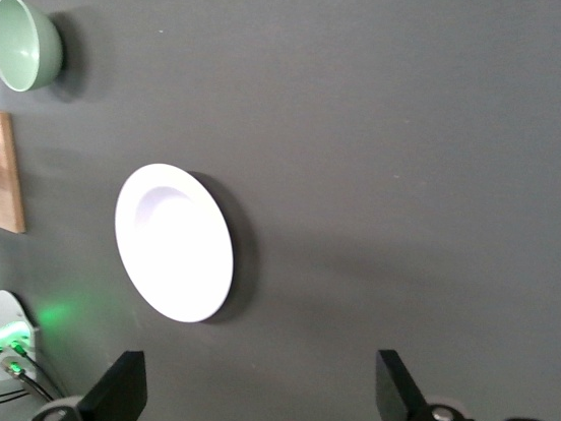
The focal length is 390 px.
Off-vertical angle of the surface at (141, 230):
60 degrees
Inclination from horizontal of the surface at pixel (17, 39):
36 degrees
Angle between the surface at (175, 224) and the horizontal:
1 degree
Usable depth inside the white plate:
1.1 inches
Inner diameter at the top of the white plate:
7.8 inches
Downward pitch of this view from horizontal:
57 degrees
